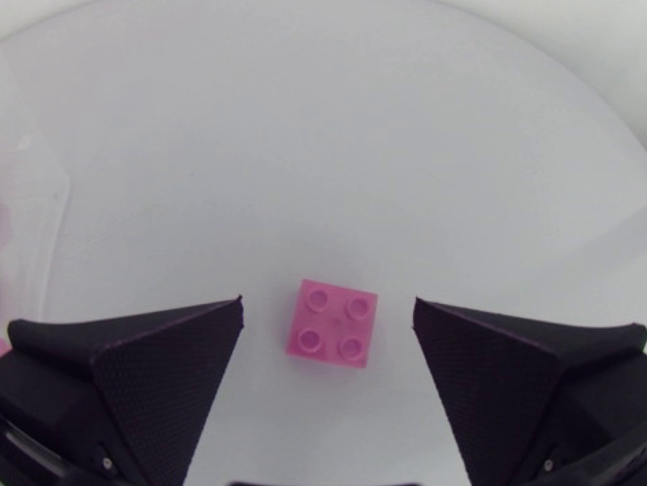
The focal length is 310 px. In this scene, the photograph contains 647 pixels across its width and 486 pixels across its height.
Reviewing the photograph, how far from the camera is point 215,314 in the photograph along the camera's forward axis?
0.088m

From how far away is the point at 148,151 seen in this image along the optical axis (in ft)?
0.525

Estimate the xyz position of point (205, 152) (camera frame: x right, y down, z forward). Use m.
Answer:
(-0.067, -0.050, 0.162)

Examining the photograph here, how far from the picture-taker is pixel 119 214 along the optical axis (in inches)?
5.69

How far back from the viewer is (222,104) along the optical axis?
0.577 ft

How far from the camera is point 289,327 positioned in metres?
0.133

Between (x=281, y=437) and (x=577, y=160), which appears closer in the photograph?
(x=281, y=437)

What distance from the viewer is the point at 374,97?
0.615 feet

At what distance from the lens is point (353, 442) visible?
116 millimetres

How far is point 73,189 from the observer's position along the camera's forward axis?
14.7 centimetres

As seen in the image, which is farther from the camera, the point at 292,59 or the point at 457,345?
the point at 292,59

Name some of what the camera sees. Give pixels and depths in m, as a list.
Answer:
- lone brick [333,322]: 0.121 m

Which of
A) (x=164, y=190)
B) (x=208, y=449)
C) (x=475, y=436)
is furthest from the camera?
(x=164, y=190)

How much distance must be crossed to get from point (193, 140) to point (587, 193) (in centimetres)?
28.8

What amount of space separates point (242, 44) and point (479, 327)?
0.799 feet

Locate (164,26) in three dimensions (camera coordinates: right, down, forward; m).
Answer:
(-0.153, -0.201, 0.213)

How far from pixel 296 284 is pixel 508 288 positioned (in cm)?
11.3
